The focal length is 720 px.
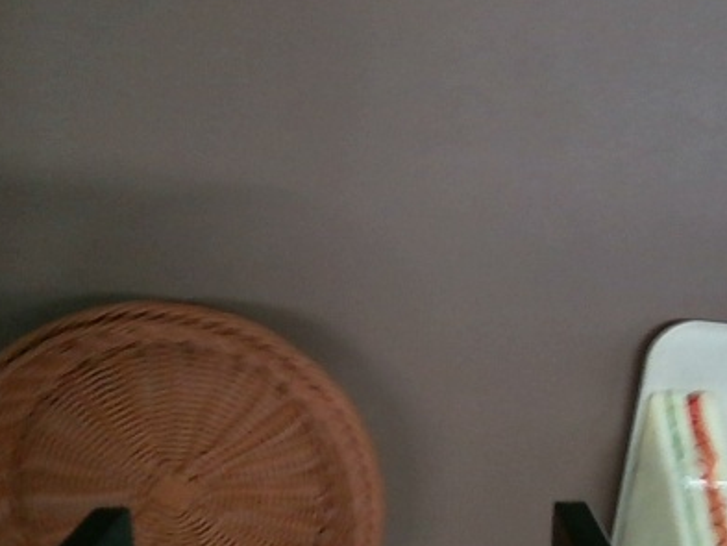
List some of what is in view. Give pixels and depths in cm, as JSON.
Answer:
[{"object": "sandwich", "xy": [707, 485], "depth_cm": 49.8}]

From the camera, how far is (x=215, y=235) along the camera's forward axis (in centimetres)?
50.6

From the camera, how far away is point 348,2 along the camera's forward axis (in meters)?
0.476

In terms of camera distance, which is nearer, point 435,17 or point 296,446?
point 435,17

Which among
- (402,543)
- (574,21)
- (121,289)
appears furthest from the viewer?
(402,543)

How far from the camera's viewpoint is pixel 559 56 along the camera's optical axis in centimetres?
48.1

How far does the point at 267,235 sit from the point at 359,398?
13.6 cm

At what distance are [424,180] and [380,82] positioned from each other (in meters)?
0.072

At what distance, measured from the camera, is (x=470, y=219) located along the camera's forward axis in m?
0.503

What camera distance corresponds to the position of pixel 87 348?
502 mm

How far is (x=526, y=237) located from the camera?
0.506 meters

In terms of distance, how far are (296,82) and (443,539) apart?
1.170ft

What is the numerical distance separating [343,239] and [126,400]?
0.619ft

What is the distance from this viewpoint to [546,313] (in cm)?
51.7

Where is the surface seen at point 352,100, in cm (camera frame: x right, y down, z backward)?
(-0.6, -11.6, -48.8)

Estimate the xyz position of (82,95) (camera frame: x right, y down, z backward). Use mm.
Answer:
(-182, -116, -488)

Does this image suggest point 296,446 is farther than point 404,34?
Yes

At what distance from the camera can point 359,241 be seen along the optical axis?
0.506 m
